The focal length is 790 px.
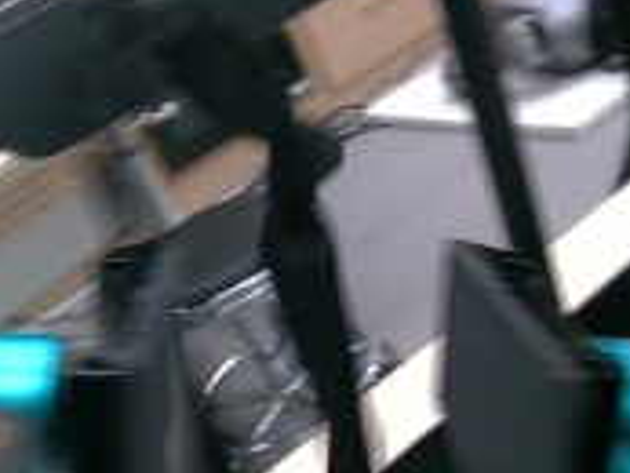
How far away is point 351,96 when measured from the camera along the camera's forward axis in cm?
284.6

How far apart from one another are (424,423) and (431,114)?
89.27 inches

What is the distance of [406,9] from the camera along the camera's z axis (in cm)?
289.2

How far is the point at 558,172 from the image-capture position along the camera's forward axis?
6.155 feet

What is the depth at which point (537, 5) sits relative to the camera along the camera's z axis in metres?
2.157

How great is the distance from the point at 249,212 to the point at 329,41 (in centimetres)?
167.0

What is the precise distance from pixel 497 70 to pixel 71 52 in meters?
0.125

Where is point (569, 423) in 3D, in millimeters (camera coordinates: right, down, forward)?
(25, 19, 81)

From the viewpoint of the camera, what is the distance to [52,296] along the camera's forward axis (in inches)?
93.16

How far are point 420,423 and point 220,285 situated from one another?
75.8 centimetres

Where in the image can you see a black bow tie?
(307, 281)

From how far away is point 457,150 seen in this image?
7.413 ft

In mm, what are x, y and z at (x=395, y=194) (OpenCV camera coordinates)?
(209, -111, 2183)

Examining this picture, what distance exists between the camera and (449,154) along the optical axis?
2.251m

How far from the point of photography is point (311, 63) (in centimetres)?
274.0
